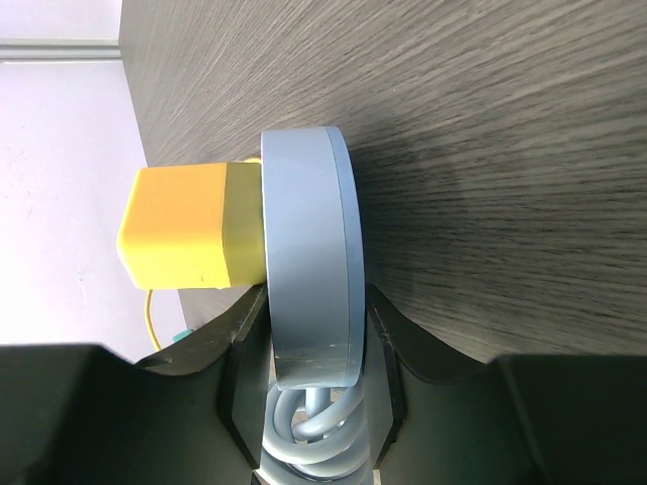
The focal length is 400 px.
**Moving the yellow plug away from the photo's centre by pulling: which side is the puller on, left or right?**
Left.

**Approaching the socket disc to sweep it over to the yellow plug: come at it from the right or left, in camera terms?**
Right.

